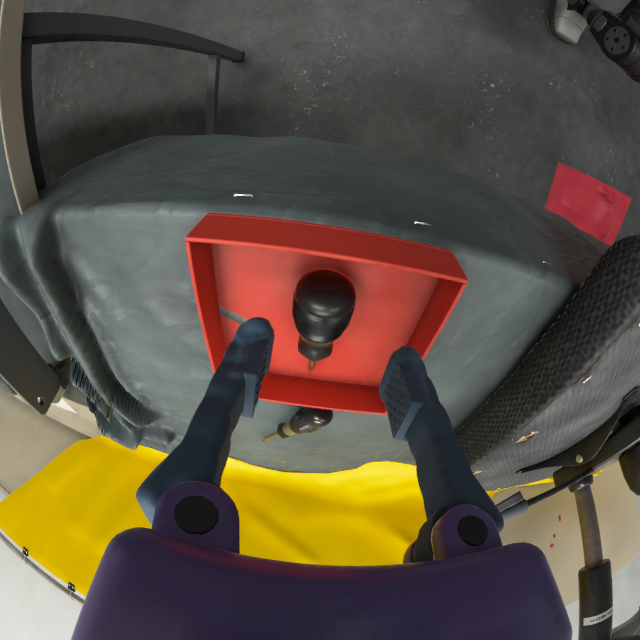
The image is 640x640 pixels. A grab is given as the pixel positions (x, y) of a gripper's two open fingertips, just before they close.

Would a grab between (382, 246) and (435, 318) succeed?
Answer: No

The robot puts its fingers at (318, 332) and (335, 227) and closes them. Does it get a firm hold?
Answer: No

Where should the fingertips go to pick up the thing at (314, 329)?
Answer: [[278, 286], [369, 299]]

